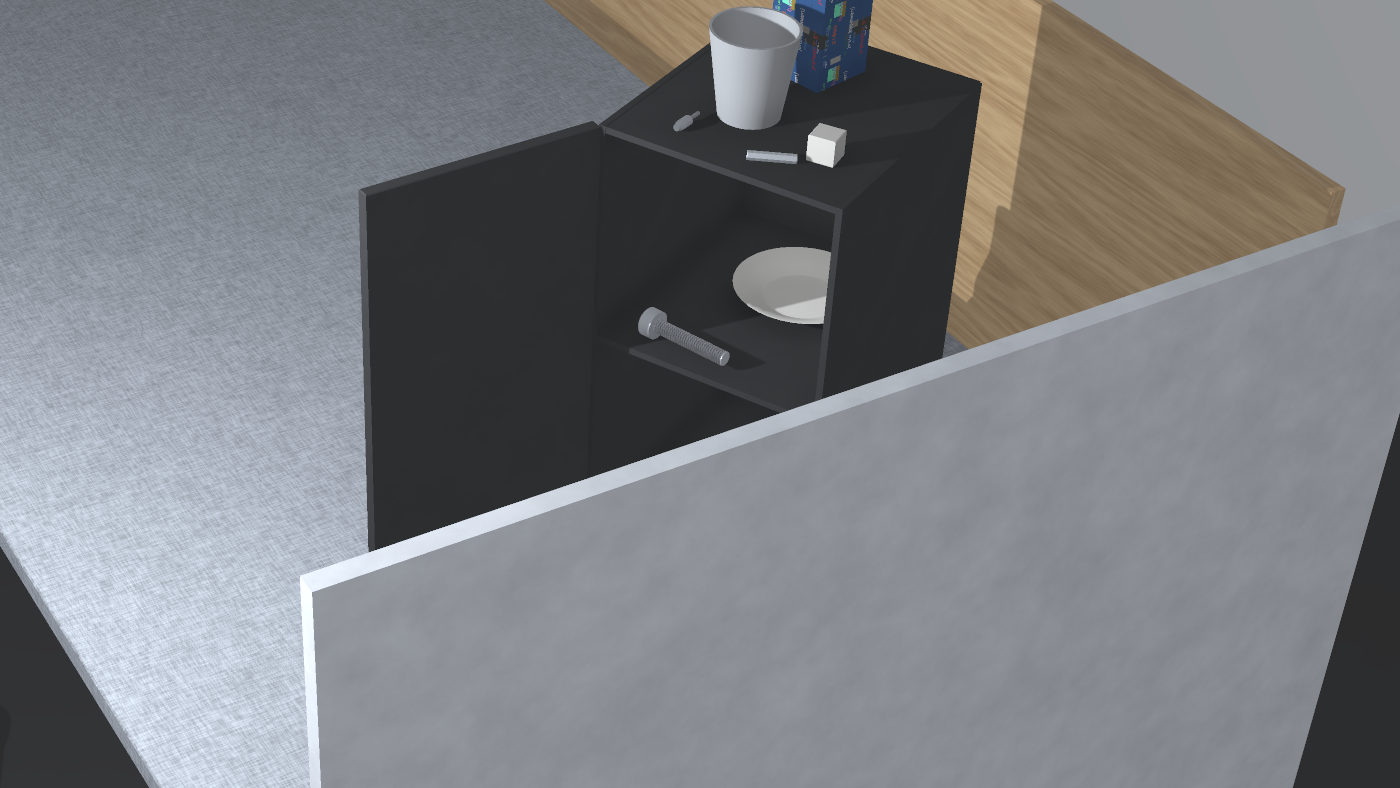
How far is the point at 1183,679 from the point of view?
93.98 inches

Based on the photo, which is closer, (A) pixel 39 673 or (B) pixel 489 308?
(B) pixel 489 308

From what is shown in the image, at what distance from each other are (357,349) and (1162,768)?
1.057 m

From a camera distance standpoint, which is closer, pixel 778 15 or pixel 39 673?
pixel 778 15

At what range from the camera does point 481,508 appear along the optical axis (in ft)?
8.157

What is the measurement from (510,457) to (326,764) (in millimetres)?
745

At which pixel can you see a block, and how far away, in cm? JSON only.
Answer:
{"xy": [826, 145], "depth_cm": 226.0}

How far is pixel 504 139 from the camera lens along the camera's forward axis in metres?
3.266

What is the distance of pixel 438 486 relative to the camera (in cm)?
243.1

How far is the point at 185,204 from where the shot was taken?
3.082 metres

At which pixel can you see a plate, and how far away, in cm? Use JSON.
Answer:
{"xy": [785, 283], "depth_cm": 254.5}

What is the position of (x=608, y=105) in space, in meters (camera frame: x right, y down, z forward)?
(-0.129, -0.406, 3.361)

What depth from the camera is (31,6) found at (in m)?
3.498

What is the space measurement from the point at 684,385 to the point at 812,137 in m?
0.506

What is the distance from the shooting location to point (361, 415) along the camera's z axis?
2.736 metres

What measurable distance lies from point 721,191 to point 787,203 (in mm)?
80

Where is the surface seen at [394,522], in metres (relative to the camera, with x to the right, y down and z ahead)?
(-0.309, 0.130, 2.420)

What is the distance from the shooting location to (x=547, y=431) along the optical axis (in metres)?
2.486

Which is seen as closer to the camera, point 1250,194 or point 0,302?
point 1250,194
